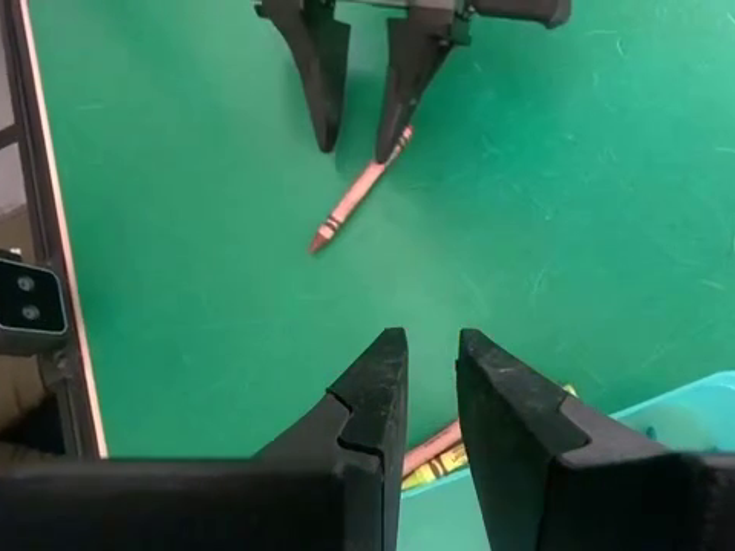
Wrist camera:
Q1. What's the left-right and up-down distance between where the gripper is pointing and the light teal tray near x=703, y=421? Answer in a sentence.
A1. Move 12.5 centimeters right and 8.1 centimeters down.

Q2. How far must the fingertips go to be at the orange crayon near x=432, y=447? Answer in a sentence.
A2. The orange crayon near x=432, y=447 is 14.1 centimeters away.

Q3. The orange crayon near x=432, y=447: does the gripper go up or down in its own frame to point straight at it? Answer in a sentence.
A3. You'd move down.

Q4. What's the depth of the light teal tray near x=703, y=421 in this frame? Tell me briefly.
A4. 21.6 centimeters or so.

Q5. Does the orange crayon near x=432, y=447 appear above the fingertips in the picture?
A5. No.

